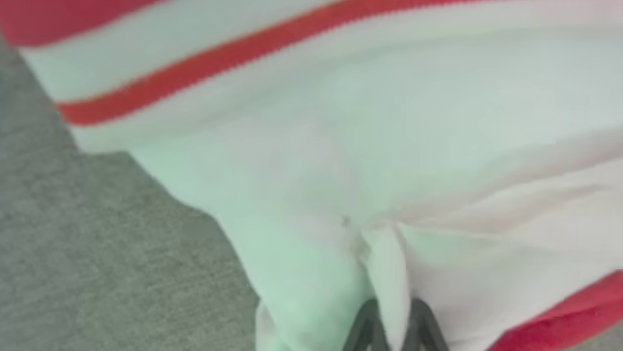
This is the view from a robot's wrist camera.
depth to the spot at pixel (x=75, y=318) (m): 0.114
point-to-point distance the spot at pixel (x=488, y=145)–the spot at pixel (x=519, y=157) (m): 0.007
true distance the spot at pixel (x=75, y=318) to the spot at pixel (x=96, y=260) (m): 0.016
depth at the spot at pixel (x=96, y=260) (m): 0.110
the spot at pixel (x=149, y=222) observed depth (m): 0.107
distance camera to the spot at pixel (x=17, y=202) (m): 0.105
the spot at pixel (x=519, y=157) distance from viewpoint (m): 0.093
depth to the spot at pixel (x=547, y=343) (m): 0.112
